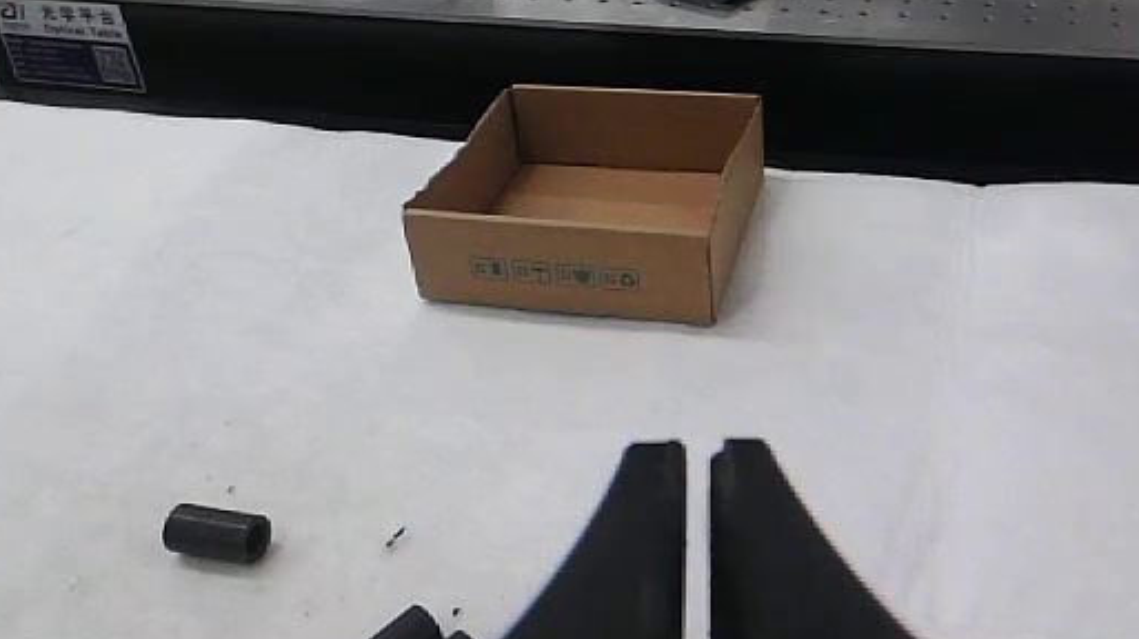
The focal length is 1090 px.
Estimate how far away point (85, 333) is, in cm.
52.9
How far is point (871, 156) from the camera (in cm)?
68.2
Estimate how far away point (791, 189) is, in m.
0.610
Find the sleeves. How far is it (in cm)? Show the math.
Position in the image: (216, 533)
Endpoints: (163, 526), (270, 543)
Size in the image = sqrt((270 - 163)^2 + (543 - 526)^2) = 108 px
True size ≈ 4.0 cm
Distance = focal length * true size / size in the image = 1090 * 4.0 / 108 = 40.4 cm
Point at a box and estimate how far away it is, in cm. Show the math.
Position in the image: (560, 274)
Endpoints: (417, 194), (756, 211)
Size in the image = sqrt((756 - 417)^2 + (211 - 194)^2) = 339 px
True size ≈ 17.3 cm
Distance = focal length * true size / size in the image = 1090 * 17.3 / 339 = 55.6 cm
